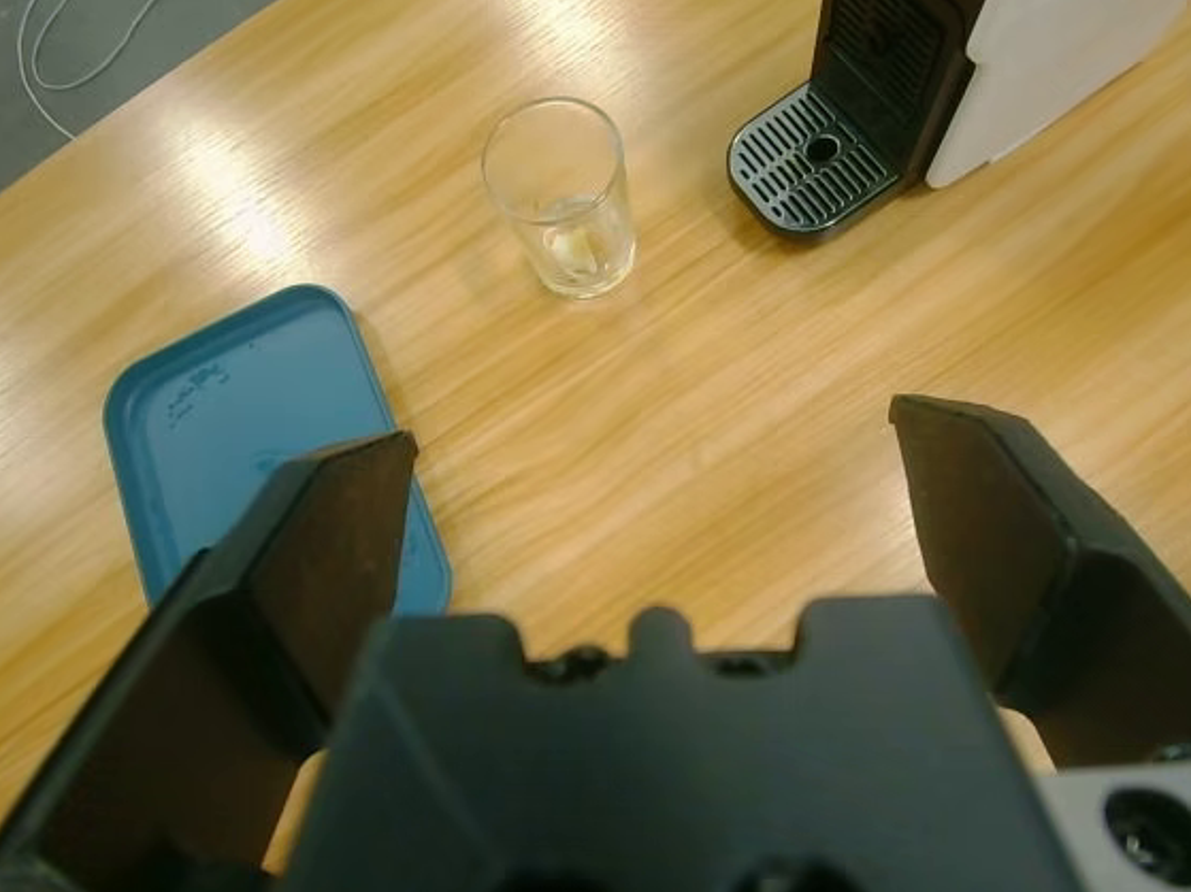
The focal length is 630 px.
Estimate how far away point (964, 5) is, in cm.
25.6
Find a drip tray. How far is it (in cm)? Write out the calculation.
Position in the image: (804, 169)
Opposite edges: (756, 117), (852, 218)
Size in pixels = √((852 − 756)² + (218 − 117)²) = 139 px
True size ≈ 8.4 cm
Depth = focal length × true size ÷ size in pixels = 630 × 8.4 ÷ 139 = 38.1 cm
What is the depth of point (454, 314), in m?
0.395
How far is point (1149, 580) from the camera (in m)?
0.069
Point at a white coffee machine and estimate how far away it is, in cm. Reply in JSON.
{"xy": [961, 47], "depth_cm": 27.1}
